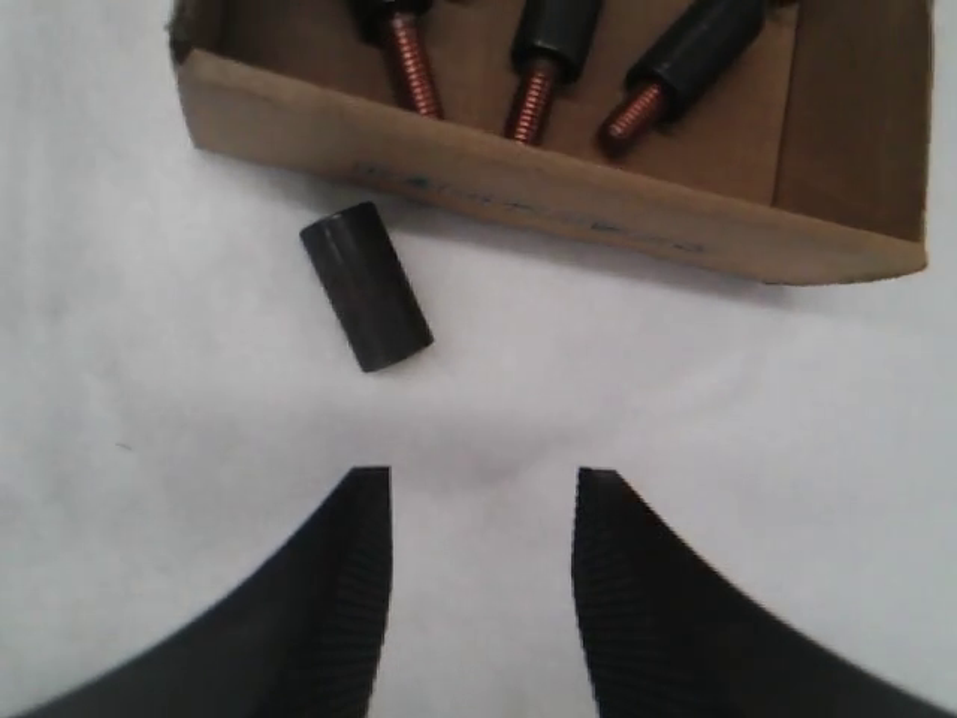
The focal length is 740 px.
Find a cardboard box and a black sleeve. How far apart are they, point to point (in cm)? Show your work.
Cardboard box: at (539, 186), depth ~ 14.2 cm
Black sleeve: at (367, 289), depth ~ 16.0 cm
Offset in the image plane ~ 4.1 cm
Depth offset = 16.0 - 14.2 = 1.8 cm
Distance = sqrt(offset in the image plane**2 + depth offset**2) = sqrt(4.1**2 + 1.8**2) = 4.5 cm
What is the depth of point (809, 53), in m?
0.197
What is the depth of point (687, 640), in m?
0.071
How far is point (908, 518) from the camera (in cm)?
22.3
